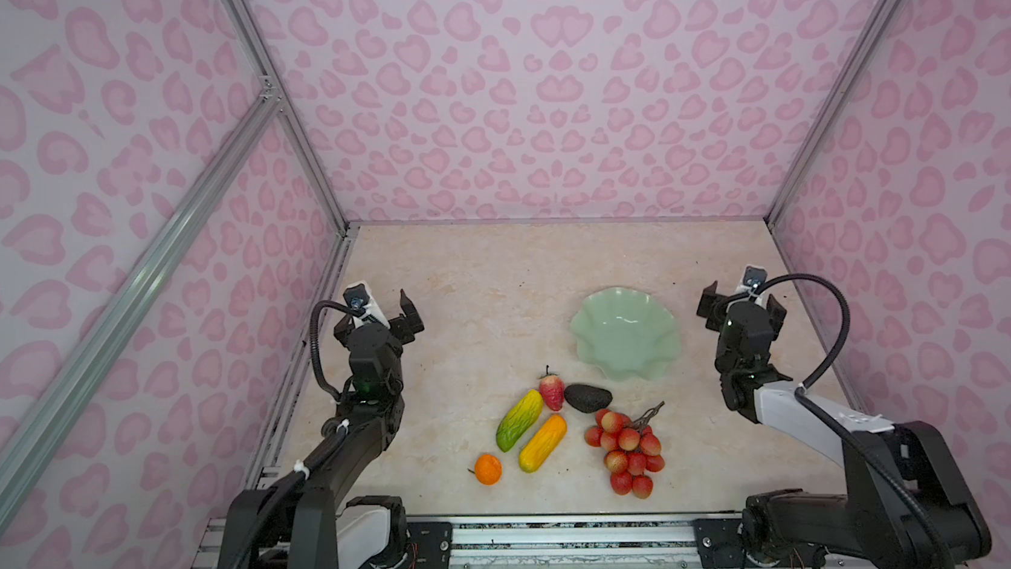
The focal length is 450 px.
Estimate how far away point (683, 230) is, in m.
1.22
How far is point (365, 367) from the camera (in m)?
0.63
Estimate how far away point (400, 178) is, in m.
1.16
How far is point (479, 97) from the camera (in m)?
1.00
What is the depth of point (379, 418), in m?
0.62
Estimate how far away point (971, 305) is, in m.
0.73
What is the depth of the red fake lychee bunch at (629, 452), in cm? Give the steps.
Opposite edges: (606, 411), (652, 493)
True span ≈ 15.7 cm
Span in pixels = √((652 - 606)² + (493 - 411)²) = 94 px
Distance from the camera = focal length · true span / span in pixels = 450 · 15.7 / 94 = 75.2 cm
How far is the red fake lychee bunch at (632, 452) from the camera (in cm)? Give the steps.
Opposite edges: (606, 466), (657, 437)
True span ≈ 10.6 cm
Span in pixels = √((657 - 606)² + (466 - 437)²) = 59 px
Distance from the camera = focal length · true span / span in pixels = 450 · 10.6 / 59 = 80.8 cm
